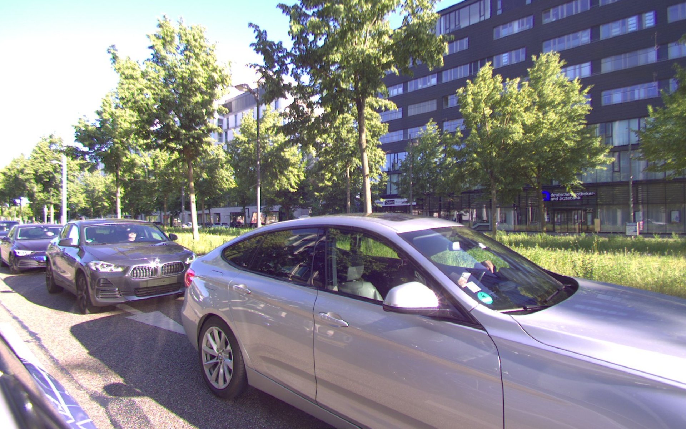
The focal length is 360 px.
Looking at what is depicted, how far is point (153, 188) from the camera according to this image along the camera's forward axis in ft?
147

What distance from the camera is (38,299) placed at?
6.92 metres

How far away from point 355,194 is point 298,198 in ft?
34.2

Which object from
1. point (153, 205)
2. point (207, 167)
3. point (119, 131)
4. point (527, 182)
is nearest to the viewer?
point (119, 131)

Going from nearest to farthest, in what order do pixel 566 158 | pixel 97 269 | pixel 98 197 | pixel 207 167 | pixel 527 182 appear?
pixel 97 269
pixel 566 158
pixel 527 182
pixel 207 167
pixel 98 197

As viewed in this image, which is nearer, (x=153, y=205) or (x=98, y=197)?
(x=98, y=197)

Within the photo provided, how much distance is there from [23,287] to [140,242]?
3.13 metres

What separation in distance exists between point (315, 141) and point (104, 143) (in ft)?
59.4

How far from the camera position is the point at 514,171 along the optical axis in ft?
90.6

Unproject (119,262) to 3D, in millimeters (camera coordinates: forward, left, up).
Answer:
(5555, 3403, -750)

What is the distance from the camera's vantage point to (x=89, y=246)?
6134 mm

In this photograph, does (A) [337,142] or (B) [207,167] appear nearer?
(A) [337,142]

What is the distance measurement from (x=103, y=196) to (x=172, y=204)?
1025 centimetres

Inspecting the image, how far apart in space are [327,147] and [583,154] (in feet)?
62.2

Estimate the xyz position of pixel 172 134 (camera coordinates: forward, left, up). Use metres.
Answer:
(15.34, 7.10, 3.31)

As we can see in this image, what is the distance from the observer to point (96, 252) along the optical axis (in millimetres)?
5825

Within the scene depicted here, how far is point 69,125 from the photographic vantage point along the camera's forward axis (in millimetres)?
21133

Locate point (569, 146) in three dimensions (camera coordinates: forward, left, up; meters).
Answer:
(24.94, -16.21, 4.55)

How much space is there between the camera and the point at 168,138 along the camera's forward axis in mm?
16321

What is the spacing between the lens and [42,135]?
36128 millimetres

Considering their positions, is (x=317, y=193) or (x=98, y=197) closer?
(x=317, y=193)

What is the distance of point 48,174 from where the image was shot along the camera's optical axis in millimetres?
34639

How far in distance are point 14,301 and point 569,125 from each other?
30.5 metres
